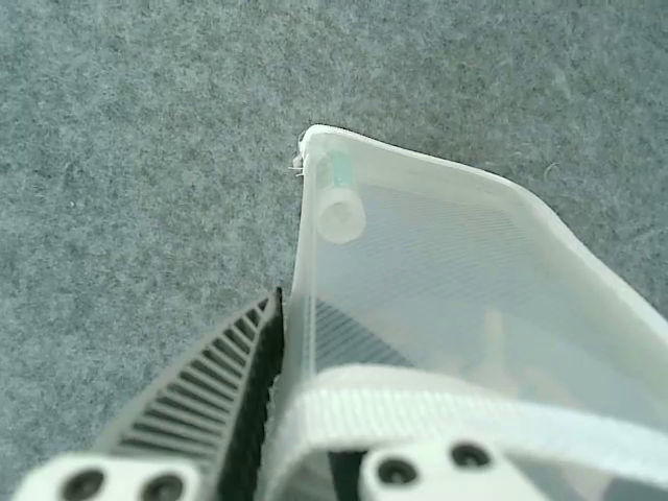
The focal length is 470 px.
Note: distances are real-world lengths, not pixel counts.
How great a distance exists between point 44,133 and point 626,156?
375mm

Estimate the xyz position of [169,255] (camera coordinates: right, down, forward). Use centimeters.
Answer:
(-8.6, 0.1, 24.6)

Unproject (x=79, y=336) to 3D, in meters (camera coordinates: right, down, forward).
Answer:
(-0.126, 0.042, 0.234)

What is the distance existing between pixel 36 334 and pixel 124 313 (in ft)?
0.134

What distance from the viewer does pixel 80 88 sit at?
0.240m

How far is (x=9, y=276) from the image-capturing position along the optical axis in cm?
22.7

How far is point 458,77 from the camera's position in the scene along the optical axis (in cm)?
30.6

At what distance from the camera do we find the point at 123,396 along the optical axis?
0.238 m

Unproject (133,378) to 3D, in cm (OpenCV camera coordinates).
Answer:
(-10.1, 6.4, 23.9)

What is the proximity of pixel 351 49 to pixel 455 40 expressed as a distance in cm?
7.4

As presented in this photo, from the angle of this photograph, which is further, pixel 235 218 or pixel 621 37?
pixel 621 37

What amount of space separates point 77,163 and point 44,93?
38mm

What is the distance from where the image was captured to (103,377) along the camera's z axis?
236 mm

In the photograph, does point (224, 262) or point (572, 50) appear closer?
point (224, 262)

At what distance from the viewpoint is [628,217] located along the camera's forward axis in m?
0.344

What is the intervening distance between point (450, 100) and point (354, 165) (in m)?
0.086

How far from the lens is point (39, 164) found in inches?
9.16

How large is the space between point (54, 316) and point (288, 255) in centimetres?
12.0

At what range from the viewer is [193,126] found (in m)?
0.254

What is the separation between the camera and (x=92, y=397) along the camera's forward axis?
9.23 inches

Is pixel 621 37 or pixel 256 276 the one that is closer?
pixel 256 276
